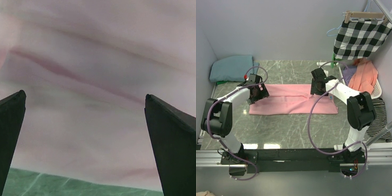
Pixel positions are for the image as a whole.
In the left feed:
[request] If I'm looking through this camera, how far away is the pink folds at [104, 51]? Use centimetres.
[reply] 17.6
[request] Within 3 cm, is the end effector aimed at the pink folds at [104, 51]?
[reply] yes
